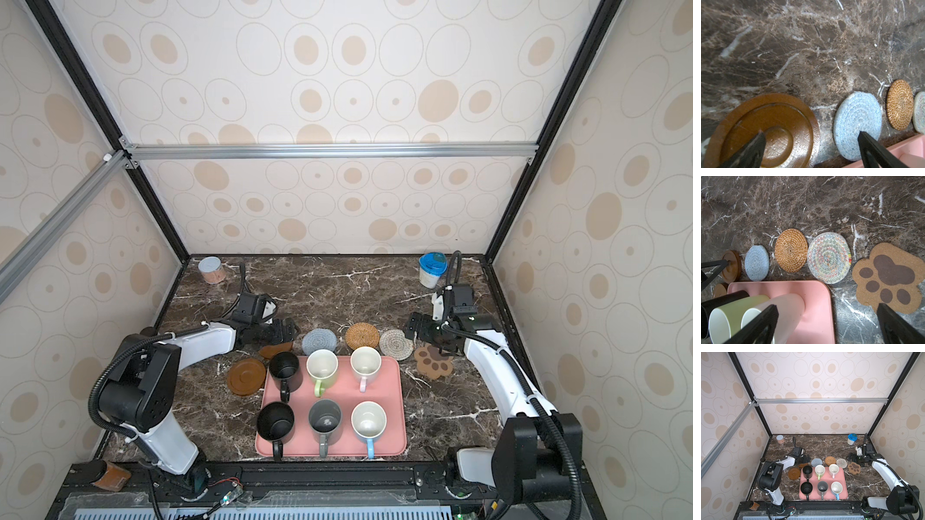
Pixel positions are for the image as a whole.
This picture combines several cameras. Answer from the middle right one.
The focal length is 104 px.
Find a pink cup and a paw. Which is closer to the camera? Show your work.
Pink cup: pixel (788, 306), depth ≈ 21.1 cm
Paw: pixel (888, 277), depth ≈ 19.0 cm
Comparison: 19.0 < 21.1
Closer to the camera: paw
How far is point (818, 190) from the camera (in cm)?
24.8
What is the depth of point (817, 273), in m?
0.241
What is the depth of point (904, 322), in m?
0.069
